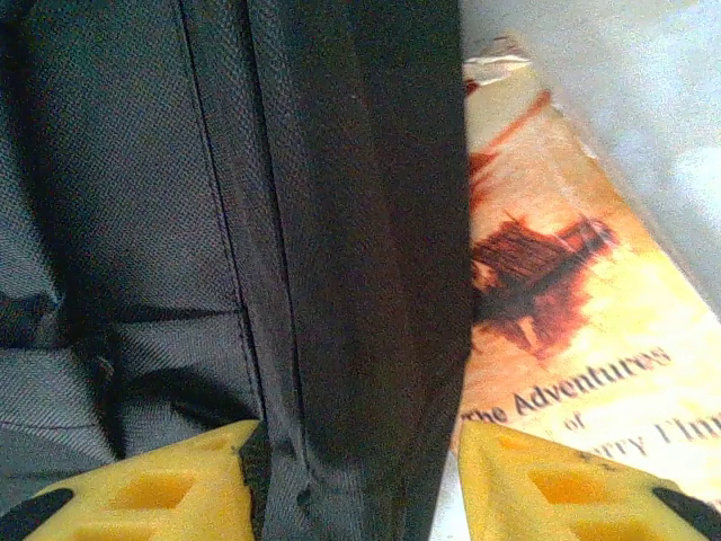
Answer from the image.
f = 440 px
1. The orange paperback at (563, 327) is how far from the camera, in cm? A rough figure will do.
Roughly 15 cm from the viewpoint.
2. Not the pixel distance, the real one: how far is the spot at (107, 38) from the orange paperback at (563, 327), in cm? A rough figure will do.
Roughly 16 cm in a straight line.
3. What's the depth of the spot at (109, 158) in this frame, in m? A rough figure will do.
0.13 m or so.
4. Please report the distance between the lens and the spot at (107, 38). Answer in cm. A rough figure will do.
Somewhere near 12 cm.
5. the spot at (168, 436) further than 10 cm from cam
Yep.
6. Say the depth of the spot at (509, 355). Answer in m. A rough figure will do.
0.16 m, roughly.
